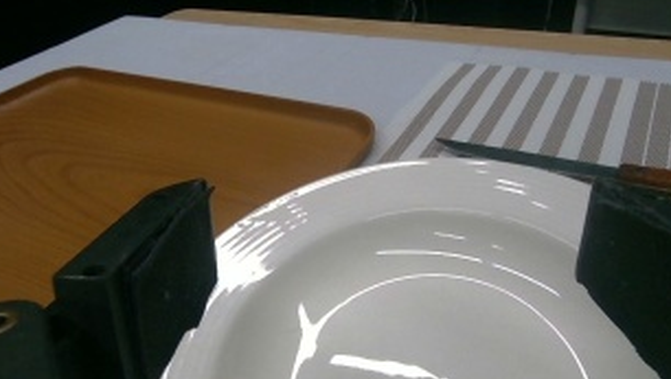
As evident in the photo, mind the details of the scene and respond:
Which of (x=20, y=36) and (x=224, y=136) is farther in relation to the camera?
(x=20, y=36)

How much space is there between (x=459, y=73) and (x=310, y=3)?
134.7cm

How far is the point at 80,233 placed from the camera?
11.22 inches

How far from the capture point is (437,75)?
39.3 centimetres

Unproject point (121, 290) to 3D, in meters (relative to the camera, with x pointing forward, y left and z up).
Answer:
(0.067, 0.030, -0.014)

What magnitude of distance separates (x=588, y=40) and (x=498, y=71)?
0.135m

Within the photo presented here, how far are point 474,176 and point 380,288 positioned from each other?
7.0 cm

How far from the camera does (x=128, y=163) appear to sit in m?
0.343

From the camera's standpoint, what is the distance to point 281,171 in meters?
0.307

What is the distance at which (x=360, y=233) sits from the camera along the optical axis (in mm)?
221

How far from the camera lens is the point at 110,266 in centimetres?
6.7

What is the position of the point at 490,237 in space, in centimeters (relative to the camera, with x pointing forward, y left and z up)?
(21.0, -6.9, -2.2)

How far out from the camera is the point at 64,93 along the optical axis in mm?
467

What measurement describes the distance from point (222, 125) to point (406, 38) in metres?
0.237

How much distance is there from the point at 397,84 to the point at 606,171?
7.22 inches

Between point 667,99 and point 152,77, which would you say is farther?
point 152,77

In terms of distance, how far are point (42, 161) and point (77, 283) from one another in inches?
13.82

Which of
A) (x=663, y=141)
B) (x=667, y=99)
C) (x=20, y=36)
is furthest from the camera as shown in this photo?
(x=20, y=36)

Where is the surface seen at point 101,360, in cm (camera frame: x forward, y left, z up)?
(6.8, 3.3, -2.4)

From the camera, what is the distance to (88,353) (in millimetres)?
68

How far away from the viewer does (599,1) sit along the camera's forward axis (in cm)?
142.7

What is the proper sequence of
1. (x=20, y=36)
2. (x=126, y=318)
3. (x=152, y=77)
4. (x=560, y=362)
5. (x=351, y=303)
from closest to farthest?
(x=126, y=318) < (x=560, y=362) < (x=351, y=303) < (x=152, y=77) < (x=20, y=36)

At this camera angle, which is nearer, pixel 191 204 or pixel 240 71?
pixel 191 204
